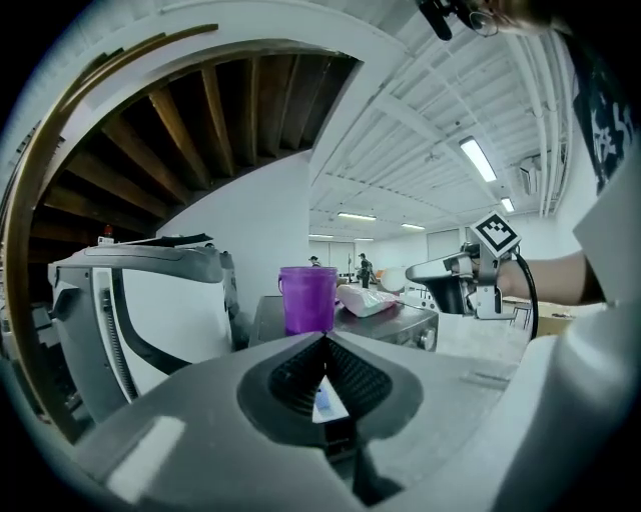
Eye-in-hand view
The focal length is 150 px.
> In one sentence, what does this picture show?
The picture shows a fisheye view from a gripper facing a purple container in a white-walled room, with a person's arm and a marker-bearing device at the right.
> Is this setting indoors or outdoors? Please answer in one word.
Indoors
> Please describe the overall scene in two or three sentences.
A wide-angle view shows a spacious indoor room with white walls, a white ceiling with exposed beams and pipes, and the underside of a wooden staircase at the upper left. A purple bucket-like container and a pale, bag-like item are ahead of the gripper, on or near a grey surface. At the right, a person's arm extends towards a handheld device bearing a black-and-white square marker, and other people are visible in the background.
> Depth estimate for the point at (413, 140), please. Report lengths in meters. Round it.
1.5
